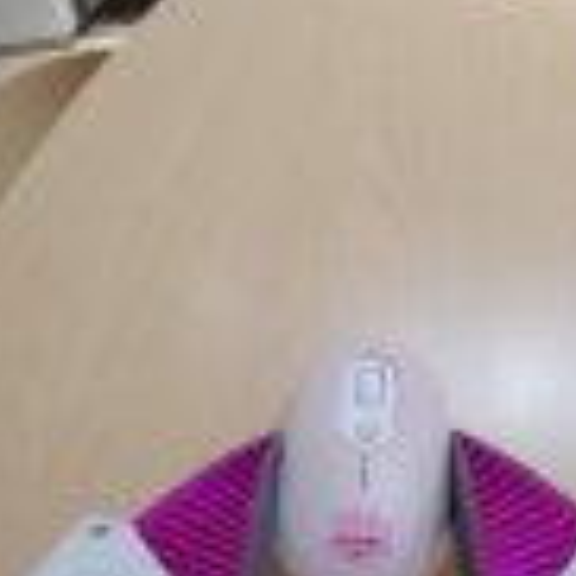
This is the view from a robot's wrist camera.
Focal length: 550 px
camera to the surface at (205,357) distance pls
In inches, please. Roughly 9.6in from the viewpoint.
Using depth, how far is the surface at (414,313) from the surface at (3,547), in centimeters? My estimate is 21.4cm.
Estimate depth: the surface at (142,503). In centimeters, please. I'd estimate 20.5cm.
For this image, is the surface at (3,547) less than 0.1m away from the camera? Nope.
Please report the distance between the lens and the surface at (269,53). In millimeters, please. Its depth is about 398mm.
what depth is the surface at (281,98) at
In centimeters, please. 35.8cm from the camera.
